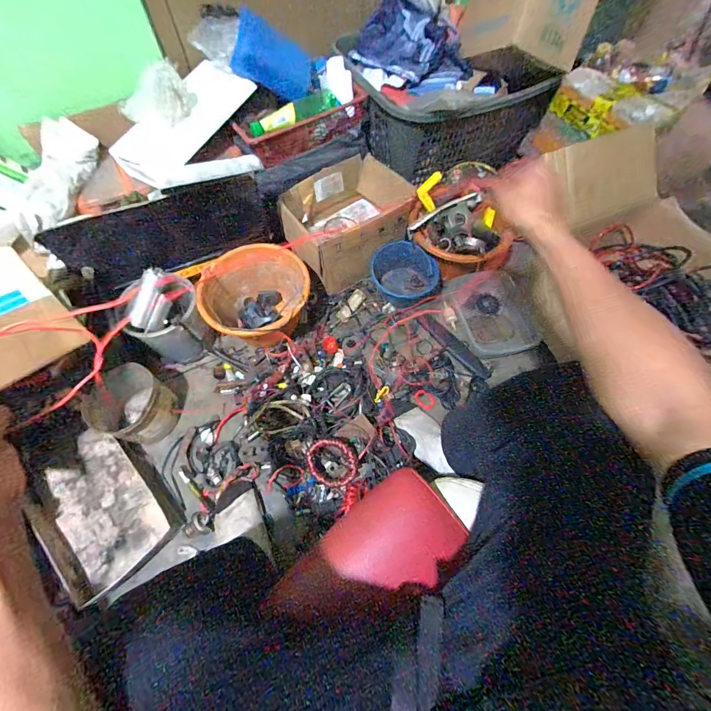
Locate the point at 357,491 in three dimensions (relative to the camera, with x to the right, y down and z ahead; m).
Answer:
(0.003, 0.273, 0.708)

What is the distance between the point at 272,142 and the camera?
85.0 cm

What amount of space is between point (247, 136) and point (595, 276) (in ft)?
2.690

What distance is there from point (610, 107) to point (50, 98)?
132.2 centimetres

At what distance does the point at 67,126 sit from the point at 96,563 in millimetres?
948

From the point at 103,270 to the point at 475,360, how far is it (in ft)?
2.865

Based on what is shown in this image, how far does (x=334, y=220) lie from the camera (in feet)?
3.344

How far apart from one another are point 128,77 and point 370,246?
0.672m

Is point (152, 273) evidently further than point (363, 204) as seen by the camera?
No

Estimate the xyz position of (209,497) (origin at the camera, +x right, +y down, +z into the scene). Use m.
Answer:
(-0.314, 0.306, 0.759)

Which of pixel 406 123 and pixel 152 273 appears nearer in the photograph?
pixel 152 273

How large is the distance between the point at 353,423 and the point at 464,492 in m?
0.280

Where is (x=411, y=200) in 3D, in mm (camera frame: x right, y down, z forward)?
(142, -396, 902)

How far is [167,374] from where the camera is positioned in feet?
2.792

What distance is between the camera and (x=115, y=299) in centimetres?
75.2

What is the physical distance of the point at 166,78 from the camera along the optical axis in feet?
2.339

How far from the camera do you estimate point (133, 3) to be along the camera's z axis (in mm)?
729

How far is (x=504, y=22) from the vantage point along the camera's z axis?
0.864 meters

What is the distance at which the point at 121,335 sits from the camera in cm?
77.1

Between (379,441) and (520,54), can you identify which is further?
(520,54)

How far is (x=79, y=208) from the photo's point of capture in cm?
78.9
